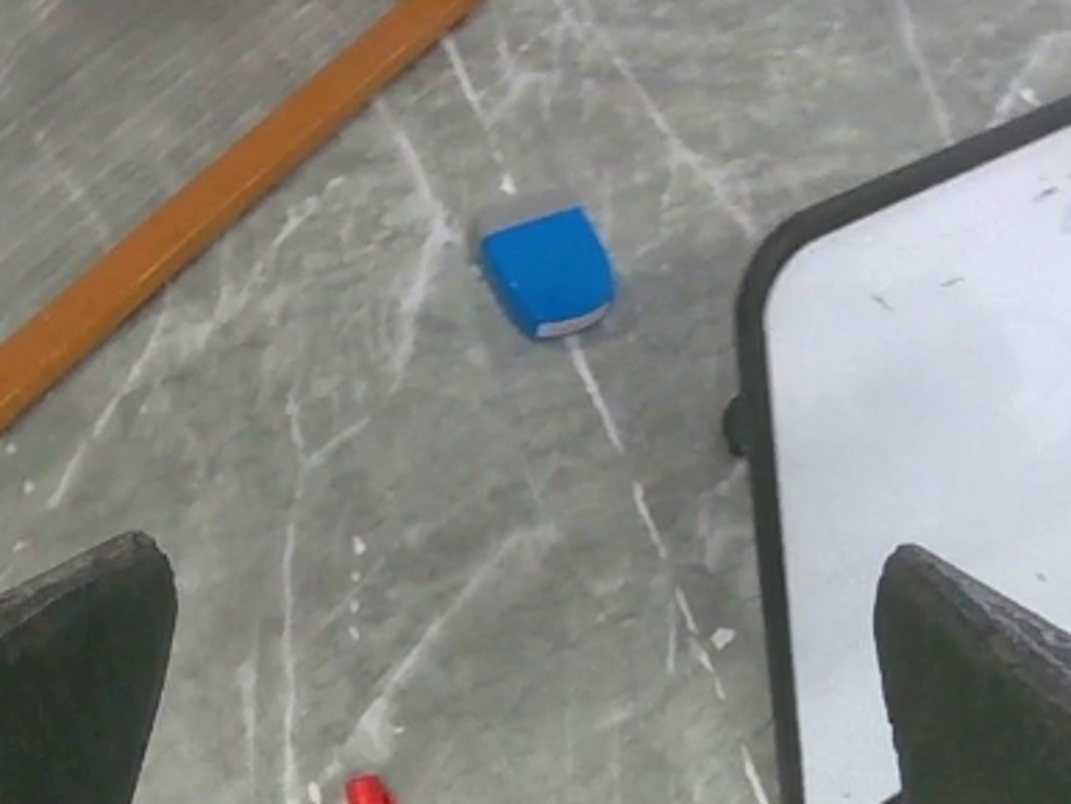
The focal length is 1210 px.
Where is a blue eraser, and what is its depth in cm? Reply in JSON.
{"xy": [543, 257], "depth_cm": 45.2}
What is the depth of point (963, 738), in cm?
11.4
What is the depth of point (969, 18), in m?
0.581
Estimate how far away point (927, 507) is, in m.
0.316
